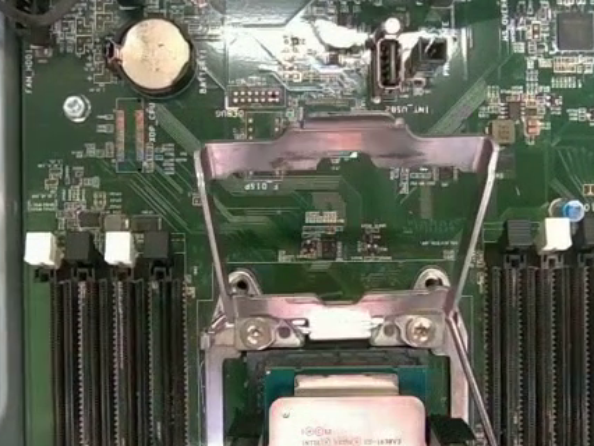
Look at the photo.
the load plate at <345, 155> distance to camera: 162 mm
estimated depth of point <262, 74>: 162 mm
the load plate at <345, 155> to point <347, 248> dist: 27 mm
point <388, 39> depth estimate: 149 mm
